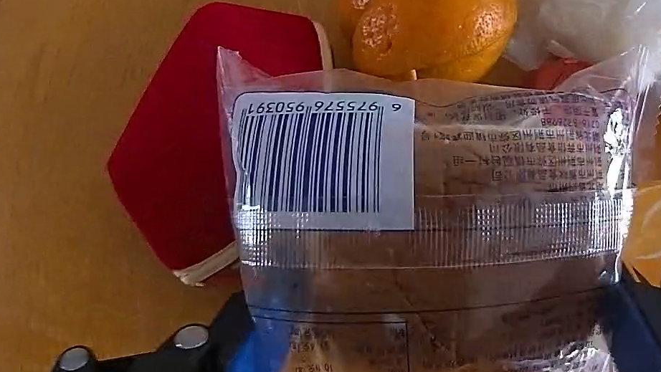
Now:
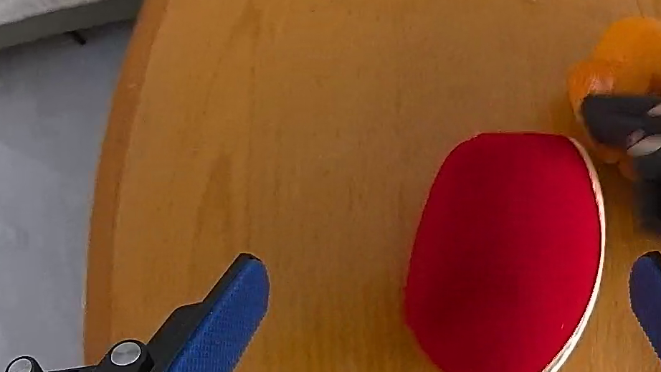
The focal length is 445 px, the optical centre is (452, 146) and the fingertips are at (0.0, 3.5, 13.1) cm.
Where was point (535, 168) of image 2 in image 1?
[264, 38]
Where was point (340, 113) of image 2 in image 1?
[138, 7]
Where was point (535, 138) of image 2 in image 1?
[274, 15]
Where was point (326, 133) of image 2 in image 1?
[122, 23]
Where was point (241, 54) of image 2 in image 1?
out of view
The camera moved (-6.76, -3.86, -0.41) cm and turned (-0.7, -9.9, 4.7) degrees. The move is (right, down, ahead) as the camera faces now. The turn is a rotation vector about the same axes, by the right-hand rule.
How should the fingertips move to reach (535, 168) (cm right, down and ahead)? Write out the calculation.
Match in image 1: (264, 38)
Lens distortion: too large to triangulate
Depth ≈ 13.5 cm
Right of the camera = (x − centre x) × depth / focal length = (535 − 452) × 13.5 / 445 = 2.5 cm
Down from the camera = (y − centre y) × depth / focal length = (168 − 146) × 13.5 / 445 = 0.7 cm
Offset = (right, down, depth) − fingertips = (2.5, 0.7, 13.5) − (0.0, 3.5, 13.1) = (2.5, -2.8, 0.4) cm
Would closing now pinch that exact spot? no
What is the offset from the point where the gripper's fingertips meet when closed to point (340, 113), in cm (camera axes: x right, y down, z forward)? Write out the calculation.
Match in image 1: (138, 7)
Lens distortion: too large to triangulate
Depth ≈ 17.6 cm
Right of the camera = (x − centre x) × depth / focal length = (340 − 452) × 17.6 / 445 = -4.4 cm
Down from the camera = (y − centre y) × depth / focal length = (113 − 146) × 17.6 / 445 = -1.3 cm
Offset = (right, down, depth) − fingertips = (-4.4, -1.3, 17.6) − (0.0, 3.5, 13.1) = (-4.4, -4.8, 4.5) cm
Would closing now pinch that exact spot? no
